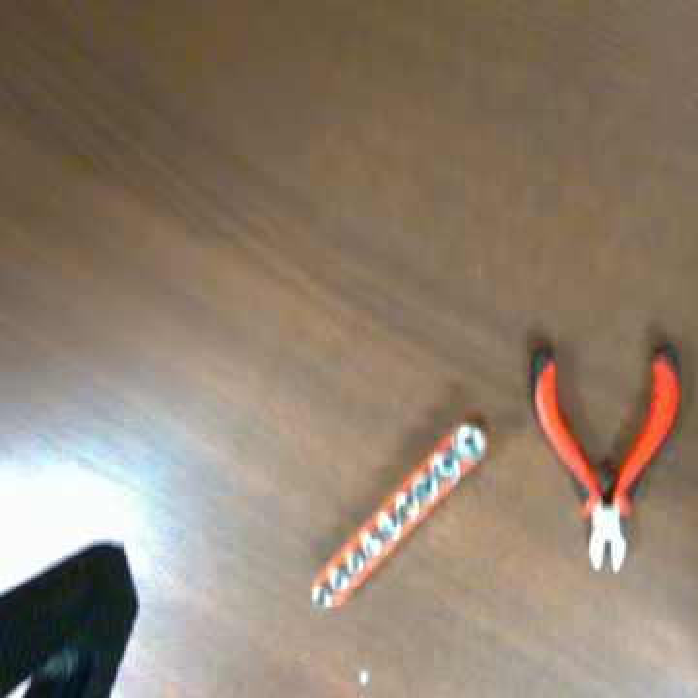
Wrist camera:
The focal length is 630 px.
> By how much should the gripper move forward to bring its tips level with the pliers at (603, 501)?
about 17.2 cm
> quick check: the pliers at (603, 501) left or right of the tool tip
right
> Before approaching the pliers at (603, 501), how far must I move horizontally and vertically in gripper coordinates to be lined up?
right 8.2 cm, then down 12.8 cm
